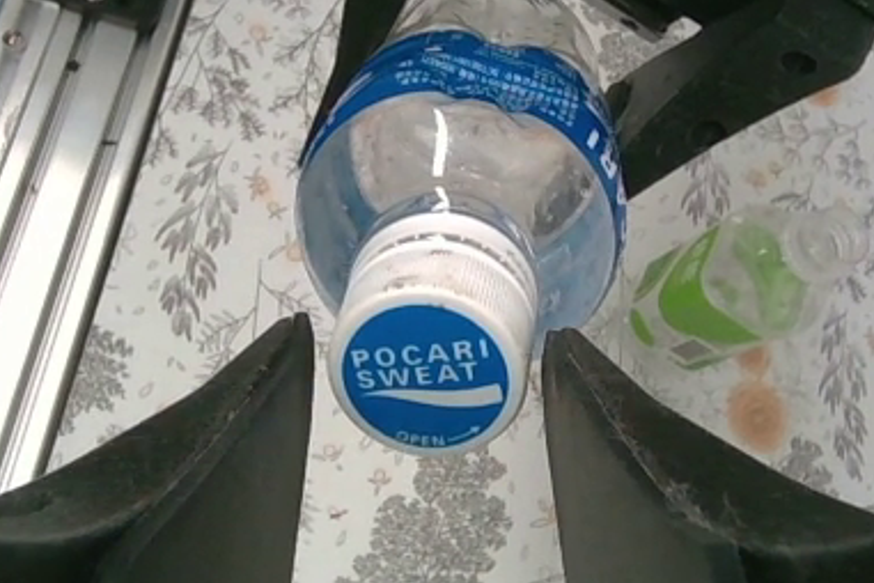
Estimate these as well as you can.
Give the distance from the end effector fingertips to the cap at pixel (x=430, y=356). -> 0.8 in away.
